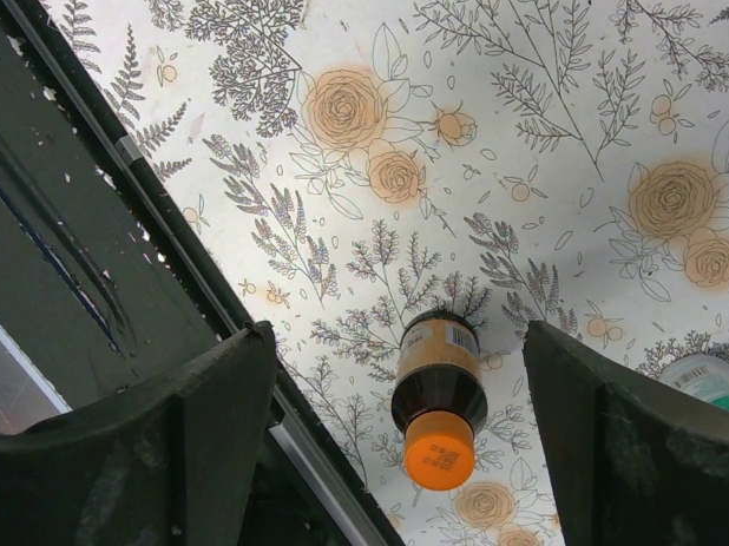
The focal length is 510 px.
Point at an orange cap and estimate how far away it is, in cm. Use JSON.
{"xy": [437, 434], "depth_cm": 20.1}
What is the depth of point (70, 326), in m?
0.305
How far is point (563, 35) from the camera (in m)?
0.236
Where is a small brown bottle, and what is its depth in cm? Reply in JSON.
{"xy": [437, 401], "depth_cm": 21.7}
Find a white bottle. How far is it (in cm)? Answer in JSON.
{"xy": [701, 375], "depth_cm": 26.7}
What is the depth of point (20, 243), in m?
0.288
